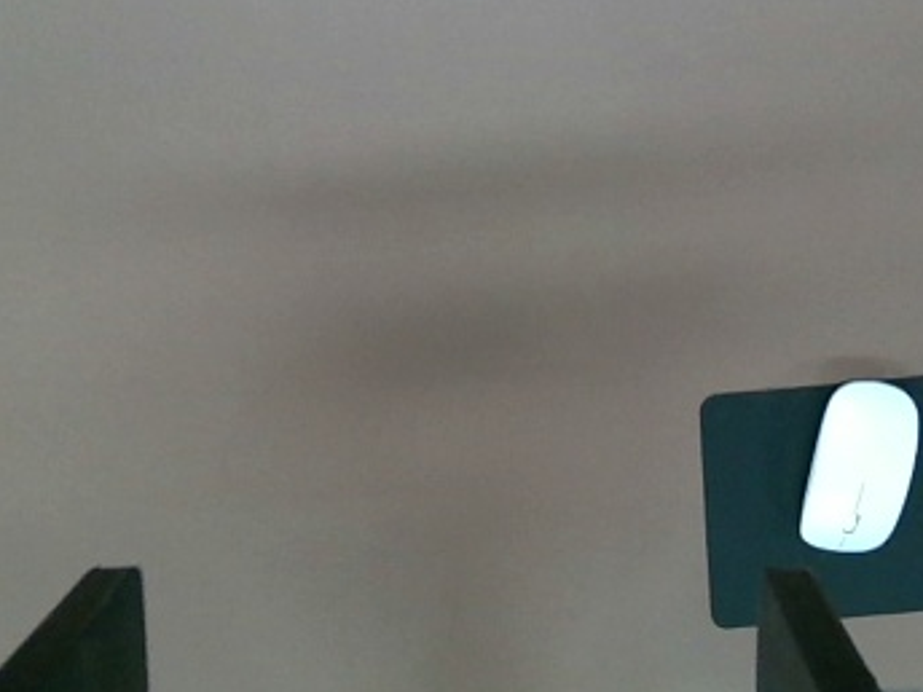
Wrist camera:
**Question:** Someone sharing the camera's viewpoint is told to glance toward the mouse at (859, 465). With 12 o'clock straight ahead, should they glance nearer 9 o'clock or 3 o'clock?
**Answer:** 3 o'clock

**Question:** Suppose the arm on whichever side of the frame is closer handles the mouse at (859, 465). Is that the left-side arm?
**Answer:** No

